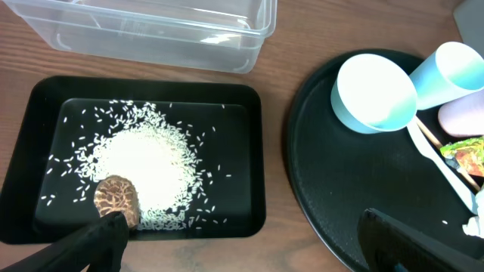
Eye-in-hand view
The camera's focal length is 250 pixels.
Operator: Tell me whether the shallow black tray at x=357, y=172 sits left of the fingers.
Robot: No.
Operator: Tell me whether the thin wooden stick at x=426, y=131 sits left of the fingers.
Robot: No.
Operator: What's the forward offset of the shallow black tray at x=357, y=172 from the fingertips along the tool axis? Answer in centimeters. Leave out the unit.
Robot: 21.4
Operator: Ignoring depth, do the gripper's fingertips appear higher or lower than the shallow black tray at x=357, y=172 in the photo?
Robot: Lower.
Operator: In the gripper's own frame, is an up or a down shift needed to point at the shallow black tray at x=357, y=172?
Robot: down
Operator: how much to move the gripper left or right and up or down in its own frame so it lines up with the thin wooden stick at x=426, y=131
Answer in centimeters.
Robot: right: 28.0, then down: 8.5
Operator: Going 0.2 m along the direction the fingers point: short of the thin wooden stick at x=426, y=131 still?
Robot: Yes.
